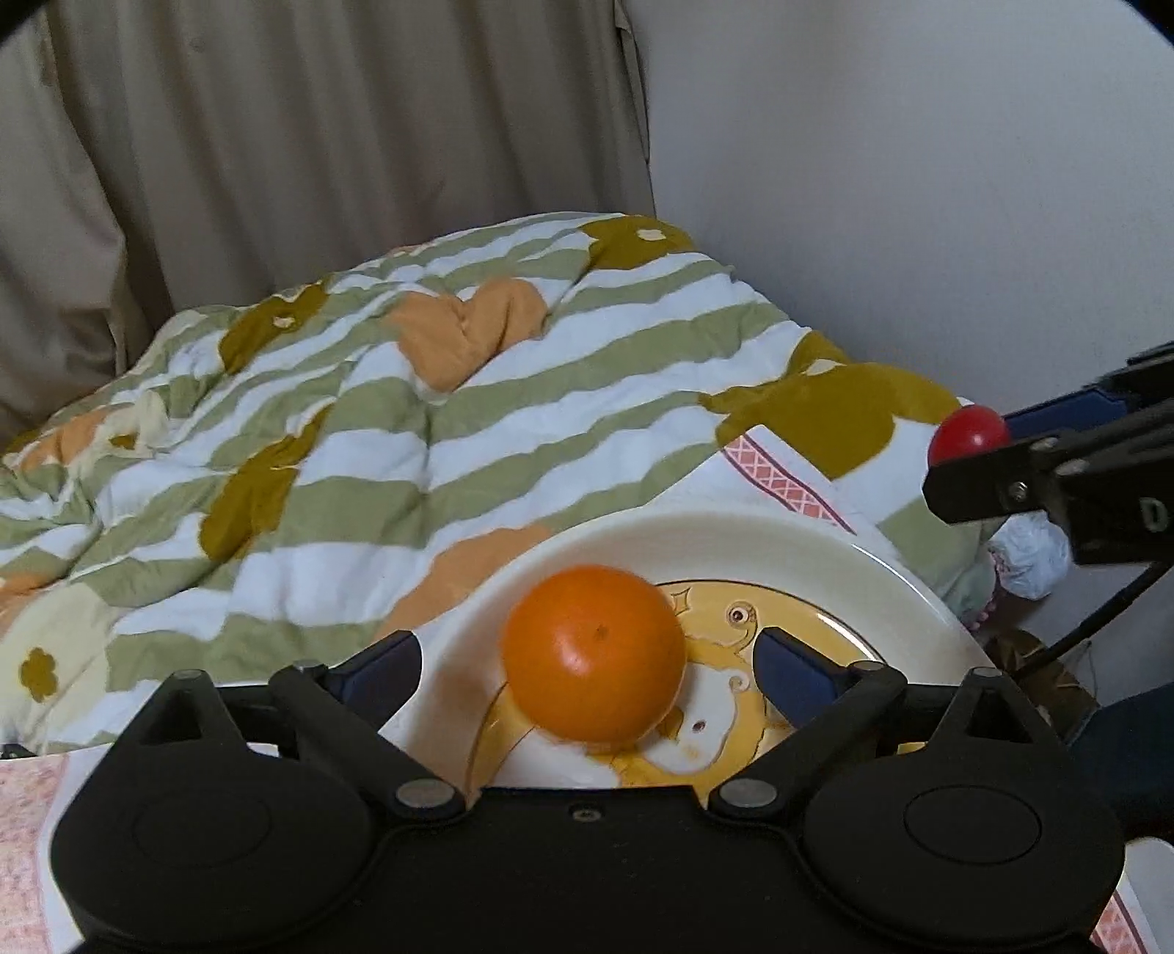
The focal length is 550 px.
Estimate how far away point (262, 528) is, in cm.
49.4
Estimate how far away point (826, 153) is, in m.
0.617
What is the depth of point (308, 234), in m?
0.973
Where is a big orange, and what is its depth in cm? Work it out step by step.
Position in the image: (593, 647)
Endpoints: (502, 638), (684, 670)
Apparent size = sqrt((684 - 502)^2 + (670 - 638)^2) = 185 px
Physical size: about 5.7 cm
Depth = focal length * physical size / apparent size = 550 * 5.7 / 185 = 16.9 cm
